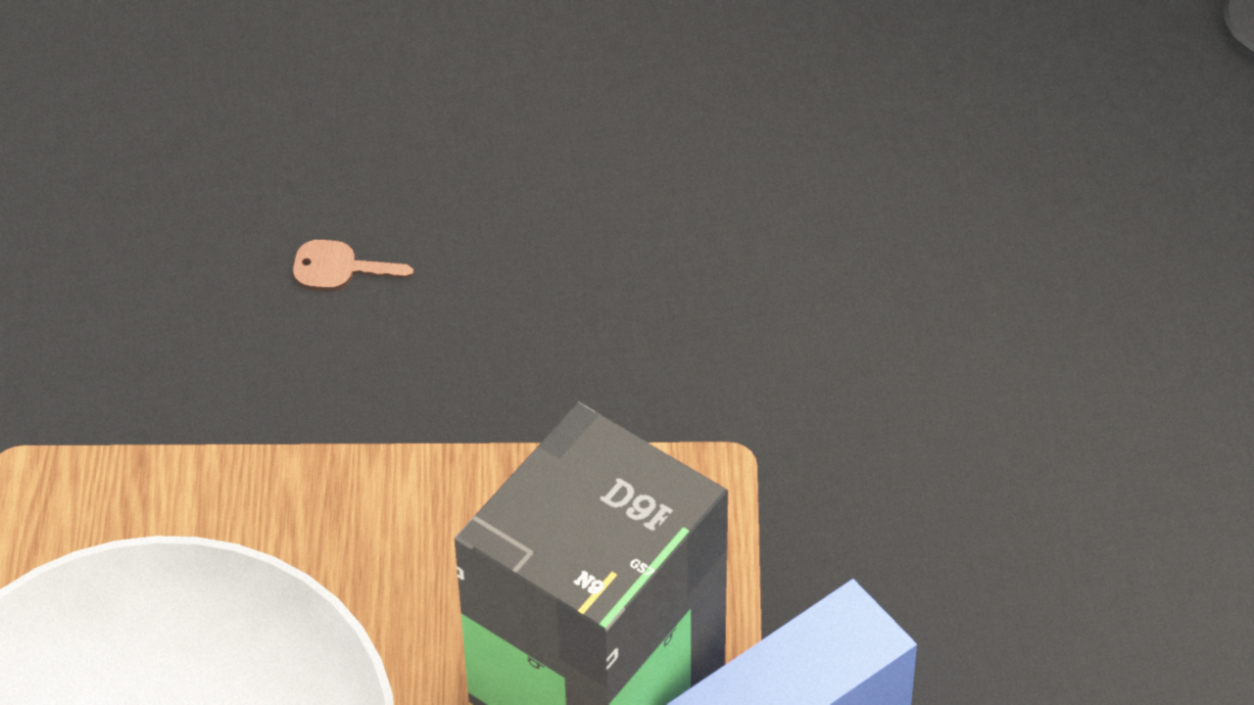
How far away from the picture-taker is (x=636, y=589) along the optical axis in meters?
1.234

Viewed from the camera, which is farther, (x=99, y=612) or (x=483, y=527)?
(x=99, y=612)

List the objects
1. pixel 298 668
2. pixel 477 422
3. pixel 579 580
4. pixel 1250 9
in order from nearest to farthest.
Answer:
pixel 579 580 < pixel 298 668 < pixel 477 422 < pixel 1250 9

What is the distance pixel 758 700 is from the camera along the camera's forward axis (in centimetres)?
129.7

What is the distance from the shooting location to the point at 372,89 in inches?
60.72

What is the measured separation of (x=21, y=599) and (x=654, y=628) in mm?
248

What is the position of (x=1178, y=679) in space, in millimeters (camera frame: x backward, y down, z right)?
(-1364, 122, 206)

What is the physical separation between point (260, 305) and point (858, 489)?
25.6 centimetres

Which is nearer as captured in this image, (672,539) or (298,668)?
(672,539)

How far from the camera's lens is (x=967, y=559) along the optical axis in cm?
139.7

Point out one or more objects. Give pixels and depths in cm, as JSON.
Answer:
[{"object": "box", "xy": [594, 574], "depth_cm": 123.8}]

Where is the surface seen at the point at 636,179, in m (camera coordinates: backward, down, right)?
(-1.511, -0.072, 0.004)

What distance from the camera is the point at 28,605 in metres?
1.350

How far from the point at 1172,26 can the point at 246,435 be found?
1.433 feet

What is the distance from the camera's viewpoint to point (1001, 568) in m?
1.394

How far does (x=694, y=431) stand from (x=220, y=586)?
0.658 ft

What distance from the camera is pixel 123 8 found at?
1572 millimetres

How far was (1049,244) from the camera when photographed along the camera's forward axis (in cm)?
148.8
